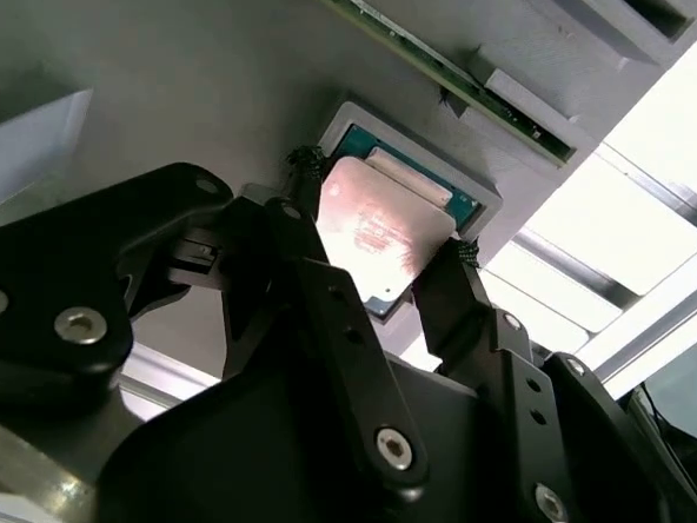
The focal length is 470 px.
<question>Work out how far the spot at 265,111 is from the cpu at pixel 374,224. Answer in millimetres. Roughly is fine. Use a full sentence.</question>
<answer>A string stretched from the spot at 265,111 to the cpu at pixel 374,224 would measure 48mm.</answer>
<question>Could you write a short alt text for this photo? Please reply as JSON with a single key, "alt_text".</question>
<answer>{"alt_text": "Black robot gripper fingers around a square computer chip with a shiny metal lid, above a grey surface"}</answer>
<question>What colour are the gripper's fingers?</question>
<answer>Black</answer>
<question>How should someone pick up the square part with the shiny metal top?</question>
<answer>Gently, by its edges</answer>
<question>Find the distance between the cpu at pixel 374,224 and the camera. Answer in millimetres. Roughly is fine. Use a full sentence.</question>
<answer>The distance between the camera and the cpu at pixel 374,224 comes out to 142mm.</answer>
